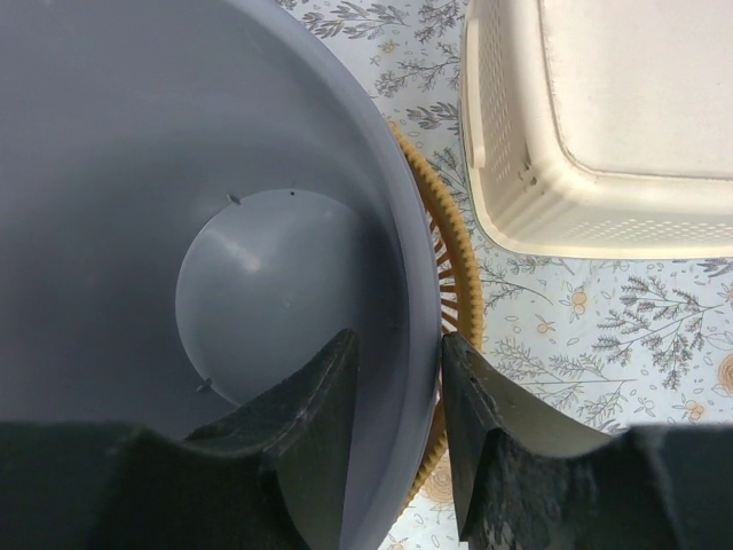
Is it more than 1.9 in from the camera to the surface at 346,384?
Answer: Yes
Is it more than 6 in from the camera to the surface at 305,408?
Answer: No
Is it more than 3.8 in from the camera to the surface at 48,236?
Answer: Yes
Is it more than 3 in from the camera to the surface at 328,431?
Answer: Yes
